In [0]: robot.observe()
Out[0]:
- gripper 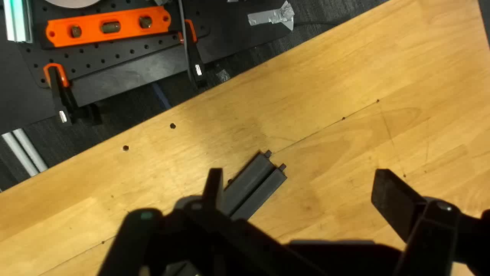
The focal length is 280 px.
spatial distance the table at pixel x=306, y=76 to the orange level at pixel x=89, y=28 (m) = 0.361
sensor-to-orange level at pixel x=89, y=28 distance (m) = 0.459
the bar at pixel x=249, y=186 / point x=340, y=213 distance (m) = 0.176
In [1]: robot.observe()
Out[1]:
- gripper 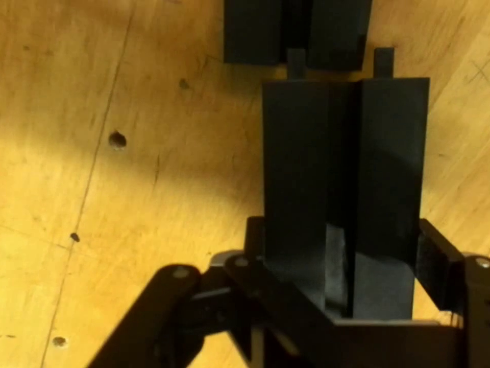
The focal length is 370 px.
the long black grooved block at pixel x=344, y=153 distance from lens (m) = 0.162
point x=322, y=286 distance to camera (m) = 0.163
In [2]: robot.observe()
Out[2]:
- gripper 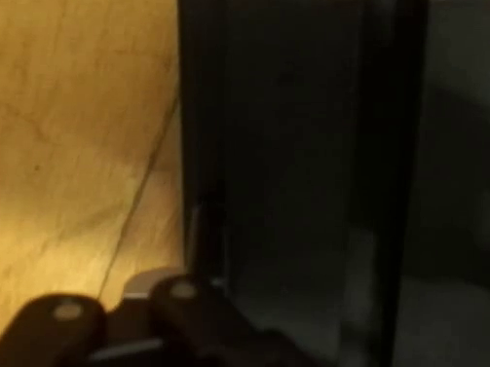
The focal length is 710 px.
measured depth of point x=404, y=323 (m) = 0.157
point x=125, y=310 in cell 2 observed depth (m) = 0.125
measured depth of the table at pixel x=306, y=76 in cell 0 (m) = 0.459
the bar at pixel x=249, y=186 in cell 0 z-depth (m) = 0.475
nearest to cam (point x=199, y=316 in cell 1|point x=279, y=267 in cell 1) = point x=199, y=316 in cell 1
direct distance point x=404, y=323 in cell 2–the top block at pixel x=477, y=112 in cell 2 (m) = 0.049
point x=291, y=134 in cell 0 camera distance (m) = 0.471
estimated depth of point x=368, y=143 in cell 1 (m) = 0.149
